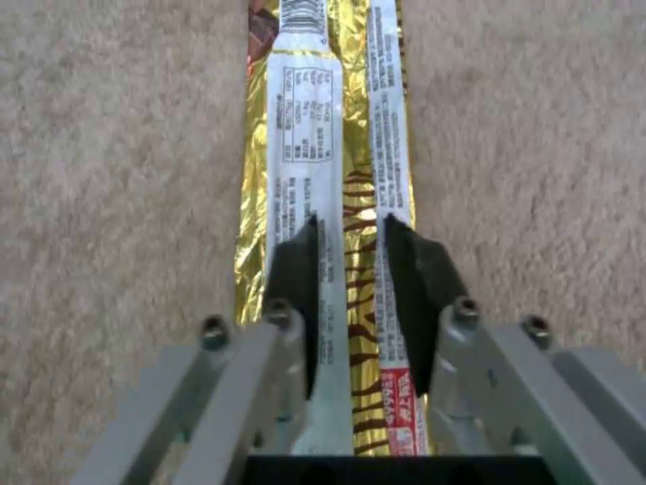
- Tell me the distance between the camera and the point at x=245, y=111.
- Approximately 14.7 centimetres
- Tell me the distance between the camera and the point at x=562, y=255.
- Approximately 13.0 centimetres
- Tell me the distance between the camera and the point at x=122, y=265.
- Approximately 13.7 centimetres
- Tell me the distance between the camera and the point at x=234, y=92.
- Approximately 14.9 centimetres
